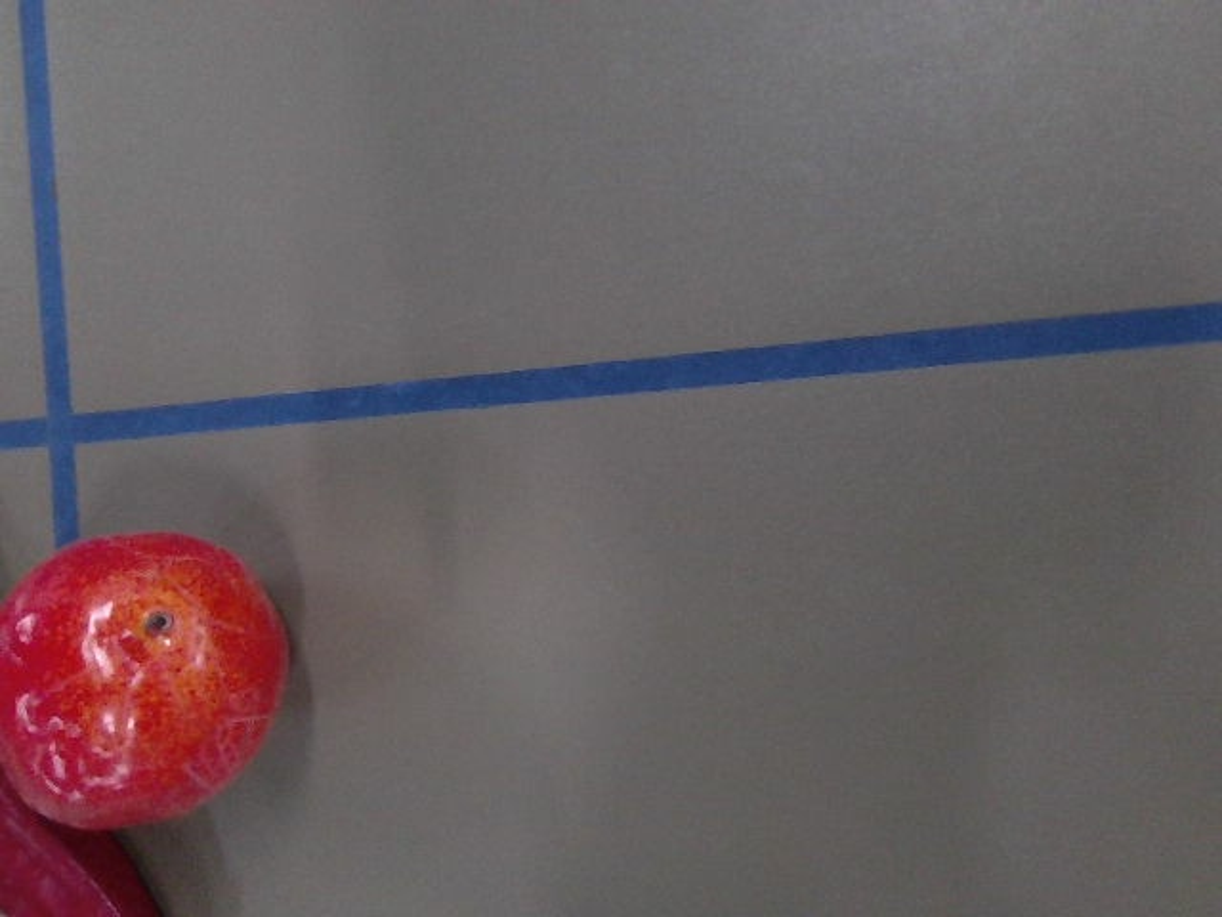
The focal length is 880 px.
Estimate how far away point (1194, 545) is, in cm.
22.4
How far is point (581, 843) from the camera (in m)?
0.258
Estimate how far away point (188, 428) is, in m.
0.287
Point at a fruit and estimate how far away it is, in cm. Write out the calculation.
Pixel: (140, 677)
Opposite edges: (144, 533), (144, 822)
Size in pixels = 822 - 533 = 289 px
Actual size ~ 7.4 cm
Distance = focal length * actual size / size in pixels = 880 * 7.4 / 289 = 22.5 cm
